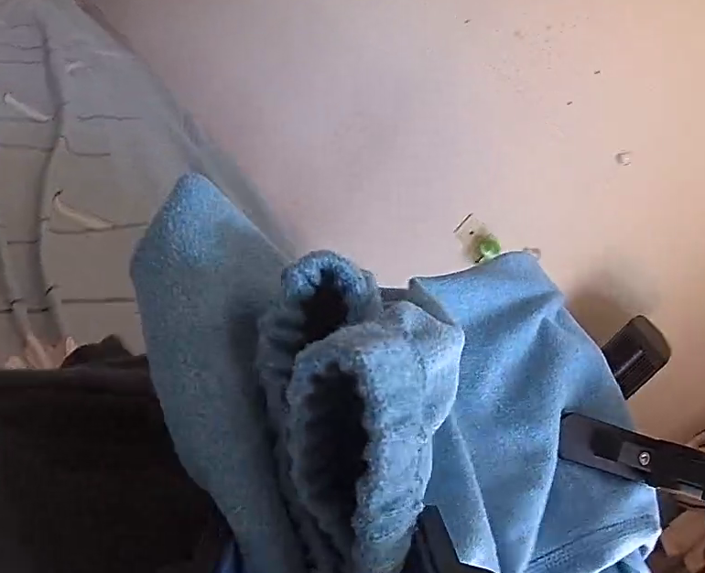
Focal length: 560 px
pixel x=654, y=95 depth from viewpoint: 56 inches
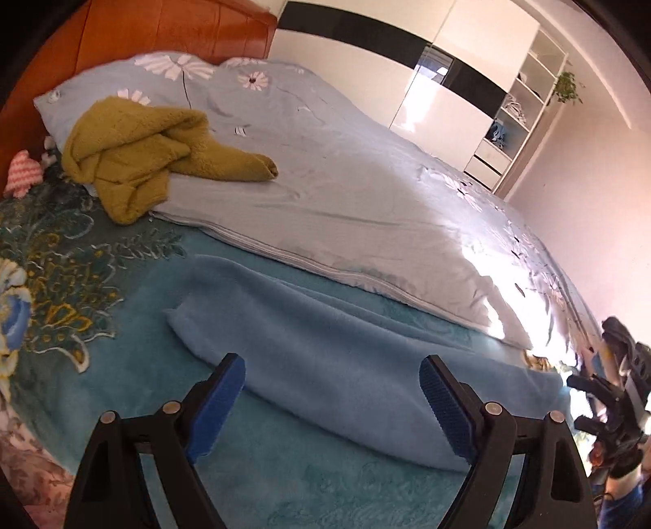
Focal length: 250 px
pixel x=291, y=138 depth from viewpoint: 22 inches
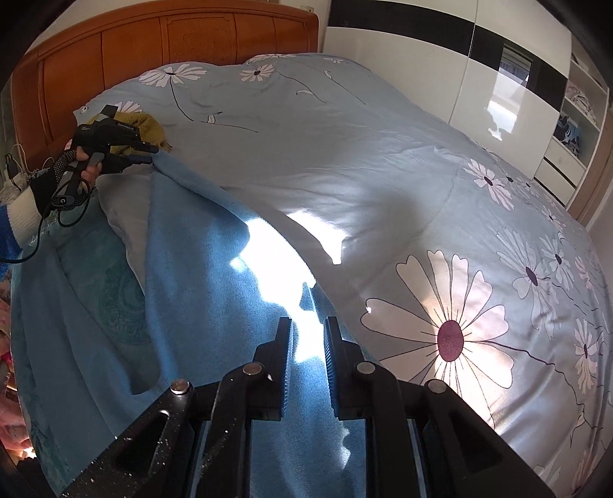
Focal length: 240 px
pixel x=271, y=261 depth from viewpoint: 9 inches
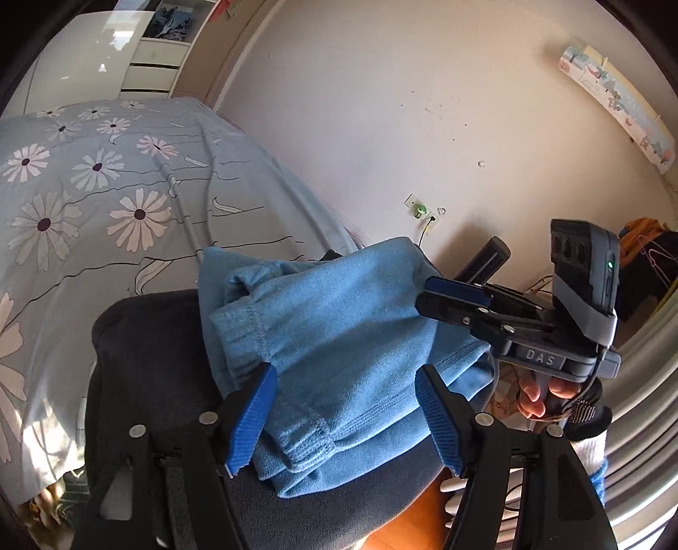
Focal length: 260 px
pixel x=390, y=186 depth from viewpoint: 64 inches
